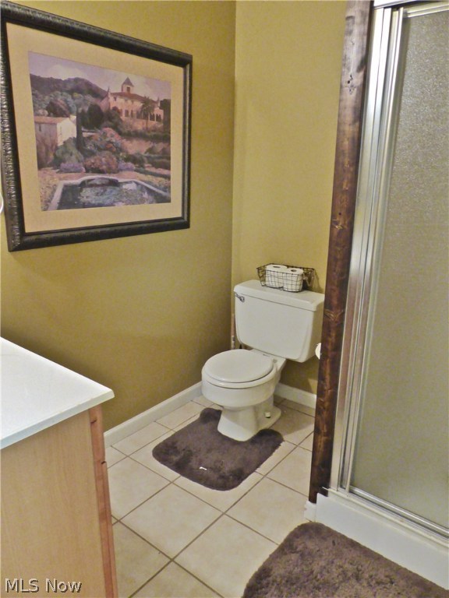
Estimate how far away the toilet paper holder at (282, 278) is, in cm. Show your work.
Edges: (257, 274), (313, 281)
Physical size ≈ 33.2 cm
Size in pixels = √((313 − 257)² + (281 − 274)²) = 56 px
Focal length ≈ 430 px
Depth = focal length × physical size ÷ size in pixels = 430 × 33.2 ÷ 56 = 254.9 cm
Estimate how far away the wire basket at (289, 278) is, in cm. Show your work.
Edges: (257, 274), (313, 281)
Physical size ≈ 33.2 cm
Size in pixels = √((313 − 257)² + (281 − 274)²) = 56 px
Depth = focal length × physical size ÷ size in pixels = 430 × 33.2 ÷ 56 = 254.9 cm
